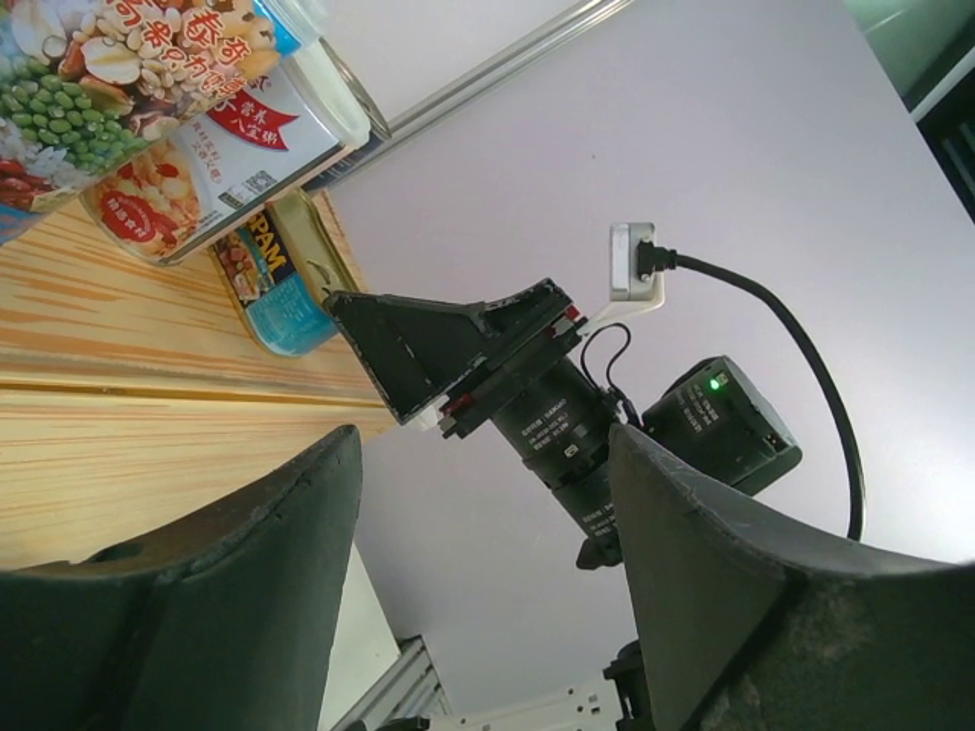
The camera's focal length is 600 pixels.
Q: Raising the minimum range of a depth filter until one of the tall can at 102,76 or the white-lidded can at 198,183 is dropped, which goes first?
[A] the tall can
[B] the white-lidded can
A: [A]
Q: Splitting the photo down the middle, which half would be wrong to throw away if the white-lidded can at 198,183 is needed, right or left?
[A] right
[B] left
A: [B]
